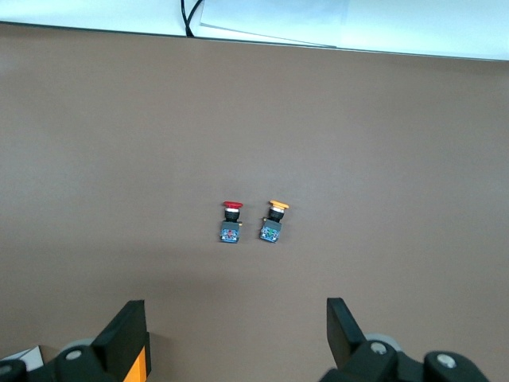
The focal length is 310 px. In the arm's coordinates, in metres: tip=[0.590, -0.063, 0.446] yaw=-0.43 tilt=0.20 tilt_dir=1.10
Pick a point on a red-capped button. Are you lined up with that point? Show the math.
Red-capped button: at (231, 204)
Going straight down, the gripper lands at: (247, 240)
Gap right in the picture ≈ -0.030 m
Gap up in the picture ≈ 0.070 m
Picture right, in the arm's axes = (cos(yaw), sin(yaw)) = (cos(-0.43), sin(-0.43)) = (0.909, -0.417)
Picture up, in the arm's axes = (-sin(yaw), cos(yaw)) = (0.417, 0.909)
Move = gap right × picture right + gap up × picture up = -0.030 × (0.909, -0.417) + 0.070 × (0.417, 0.909) = (0.002, 0.076) m
New position = tip + move = (0.590, -0.063) + (0.002, 0.076) = (0.592, 0.013) m
Length of the move = √(0.002² + 0.076²) = 0.076 m
Lined up (within 0.02 m)? 0.076 ≥ 0.02, so no
